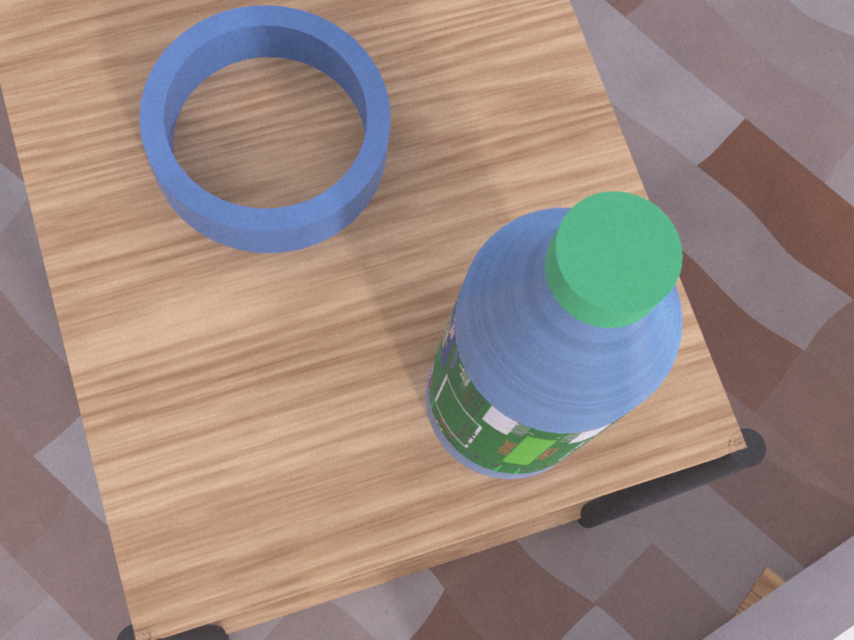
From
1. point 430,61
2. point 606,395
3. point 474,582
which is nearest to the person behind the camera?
point 606,395

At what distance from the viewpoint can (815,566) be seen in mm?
652

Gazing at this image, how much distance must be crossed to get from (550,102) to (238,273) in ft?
0.480

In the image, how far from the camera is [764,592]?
2.150ft

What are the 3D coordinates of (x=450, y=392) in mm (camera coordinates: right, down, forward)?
(8, 23, 339)

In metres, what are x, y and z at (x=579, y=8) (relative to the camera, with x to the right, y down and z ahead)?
(0.108, -0.221, 0.761)

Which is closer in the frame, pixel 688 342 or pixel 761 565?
pixel 688 342

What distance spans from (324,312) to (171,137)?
3.61 inches

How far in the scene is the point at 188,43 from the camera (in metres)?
0.409

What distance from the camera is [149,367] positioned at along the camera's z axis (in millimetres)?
397

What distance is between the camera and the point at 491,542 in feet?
2.102

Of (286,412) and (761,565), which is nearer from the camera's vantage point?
(286,412)

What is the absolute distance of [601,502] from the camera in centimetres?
59.9

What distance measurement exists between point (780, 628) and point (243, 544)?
31.5 centimetres

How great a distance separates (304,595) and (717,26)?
48.6cm

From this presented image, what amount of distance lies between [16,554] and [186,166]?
320mm

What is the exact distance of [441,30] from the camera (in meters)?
0.447

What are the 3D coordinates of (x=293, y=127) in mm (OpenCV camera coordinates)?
(-53, -77, 429)

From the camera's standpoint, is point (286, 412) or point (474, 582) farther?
point (474, 582)

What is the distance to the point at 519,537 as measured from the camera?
643 millimetres

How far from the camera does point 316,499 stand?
1.277ft

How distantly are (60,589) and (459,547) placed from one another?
0.234 meters

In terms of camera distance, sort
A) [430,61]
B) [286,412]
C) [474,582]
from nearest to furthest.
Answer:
[286,412], [430,61], [474,582]
